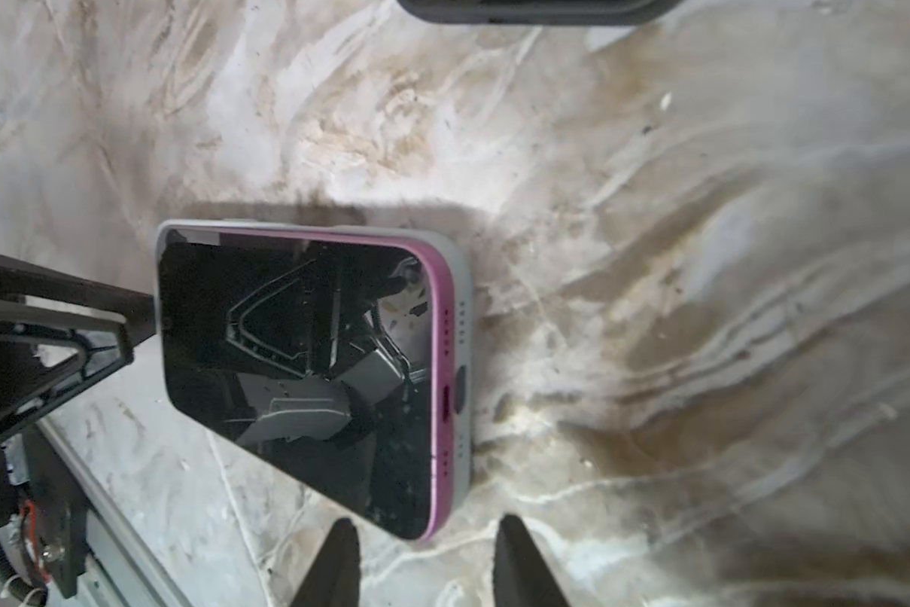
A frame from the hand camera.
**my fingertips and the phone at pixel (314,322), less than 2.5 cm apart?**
No

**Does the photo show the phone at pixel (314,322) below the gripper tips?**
No

